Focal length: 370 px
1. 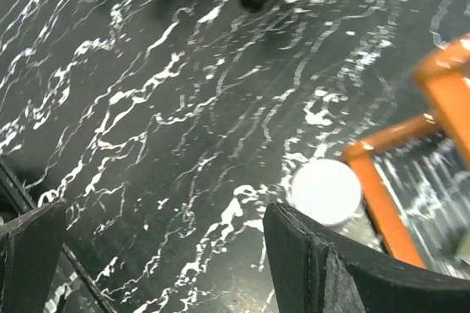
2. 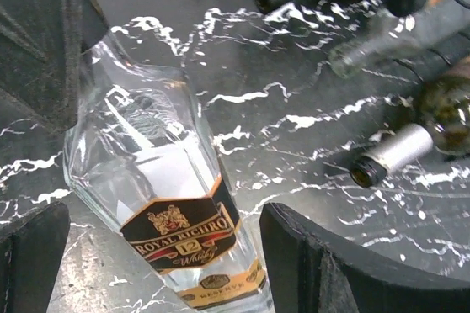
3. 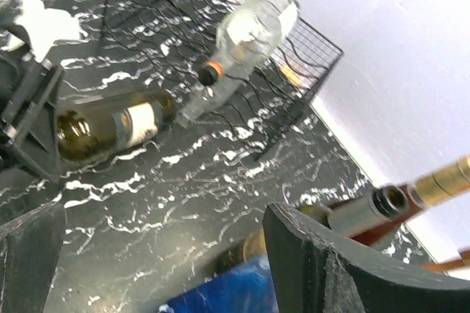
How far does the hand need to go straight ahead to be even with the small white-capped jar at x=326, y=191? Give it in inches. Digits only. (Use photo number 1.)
4.2
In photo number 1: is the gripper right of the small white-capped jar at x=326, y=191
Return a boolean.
False
